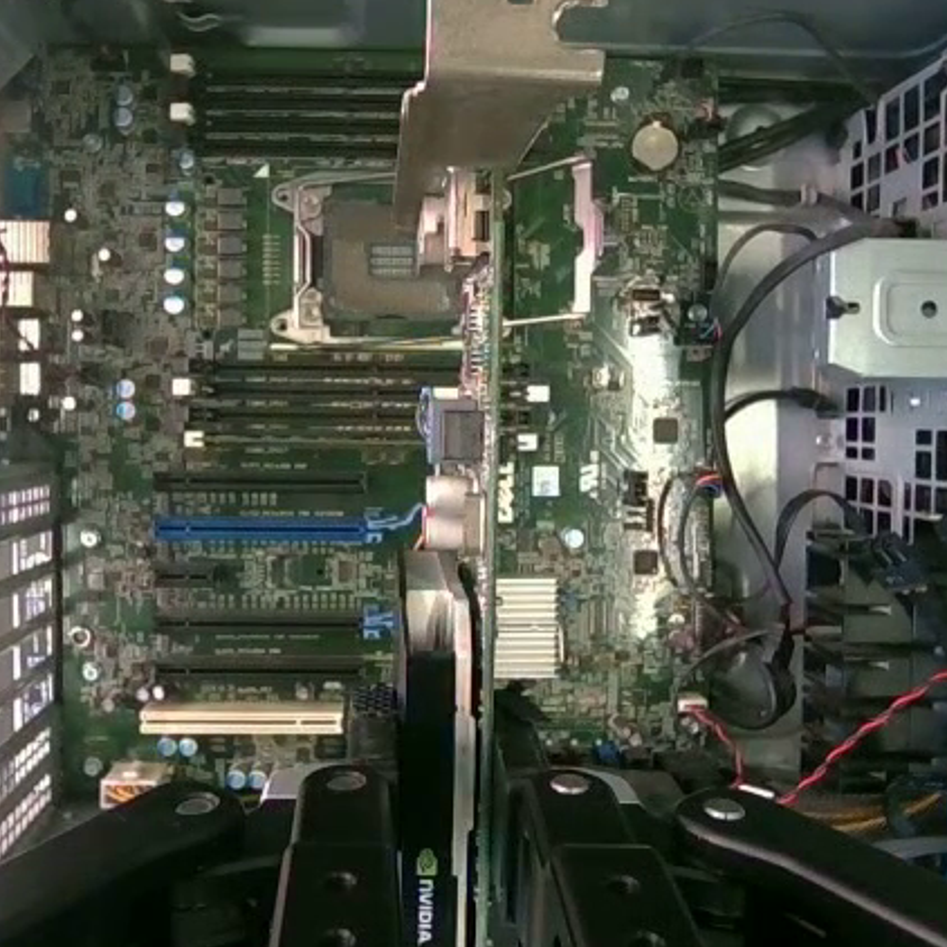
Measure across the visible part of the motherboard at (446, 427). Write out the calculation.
Physical span ≈ 28.4 cm
Edges: (52, 427), (705, 427)
Span in the image = 705 - 52 = 653 px
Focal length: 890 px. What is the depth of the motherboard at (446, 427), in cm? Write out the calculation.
Distance = focal length * physical span / span in the image = 890 * 28.4 / 653 = 38.7 cm
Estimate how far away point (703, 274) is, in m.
0.381
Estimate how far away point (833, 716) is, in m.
0.321
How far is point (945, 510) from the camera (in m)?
0.323
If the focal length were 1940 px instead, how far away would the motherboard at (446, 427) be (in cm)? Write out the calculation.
Distance = focal length * physical span / span in the image = 1940 * 28.4 / 653 = 84.4 cm
